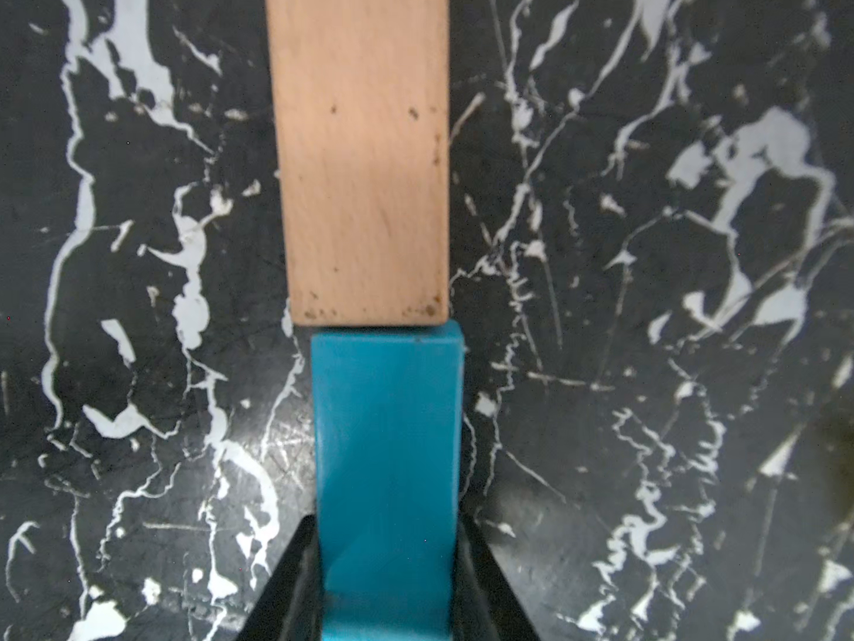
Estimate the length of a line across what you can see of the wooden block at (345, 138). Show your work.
Physical size ≈ 2.9 cm
Opposite edges: (277, 139), (447, 138)
Size in pixels = √((447 − 277)² + (139 − 138)²) = 170 px
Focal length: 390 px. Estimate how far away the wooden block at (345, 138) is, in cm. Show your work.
Depth = focal length × physical size / size in pixels = 390 × 2.9 / 170 = 6.7 cm
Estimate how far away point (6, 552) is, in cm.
10.7
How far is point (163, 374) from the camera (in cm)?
9.3
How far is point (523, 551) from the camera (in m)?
0.10
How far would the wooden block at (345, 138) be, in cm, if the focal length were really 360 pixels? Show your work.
Depth = focal length × physical size / size in pixels = 360 × 2.9 / 170 = 6.1 cm
